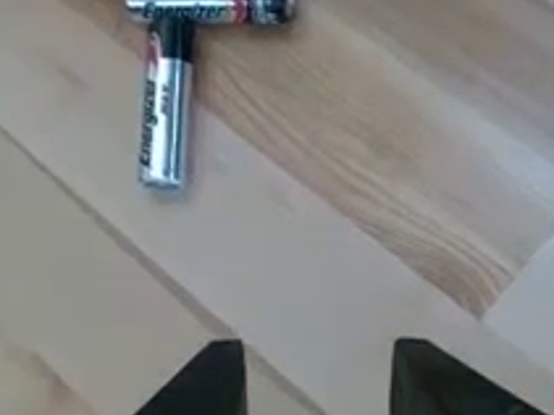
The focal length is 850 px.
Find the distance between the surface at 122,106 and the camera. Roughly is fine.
0.26 m
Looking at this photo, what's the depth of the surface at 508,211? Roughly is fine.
0.22 m
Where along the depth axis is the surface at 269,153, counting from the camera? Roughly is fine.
0.24 m
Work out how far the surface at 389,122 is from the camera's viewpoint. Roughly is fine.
0.24 m
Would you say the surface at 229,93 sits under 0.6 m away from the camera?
Yes
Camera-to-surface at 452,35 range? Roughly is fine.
0.24 m
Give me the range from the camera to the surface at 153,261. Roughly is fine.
0.24 m
